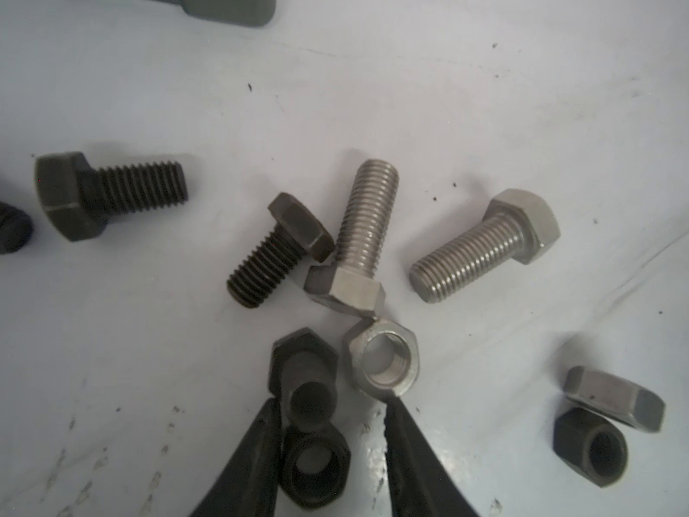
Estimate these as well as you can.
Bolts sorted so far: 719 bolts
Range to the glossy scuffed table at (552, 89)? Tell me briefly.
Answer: Maybe 13.6 centimetres.
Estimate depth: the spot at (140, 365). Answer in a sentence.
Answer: It's about 9.0 centimetres away.
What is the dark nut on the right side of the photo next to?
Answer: It is next to a silver nut.
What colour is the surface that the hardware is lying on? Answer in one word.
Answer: White
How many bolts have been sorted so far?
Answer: So far, 719 bolts have been sorted.
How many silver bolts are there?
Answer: There are two silver bolts.
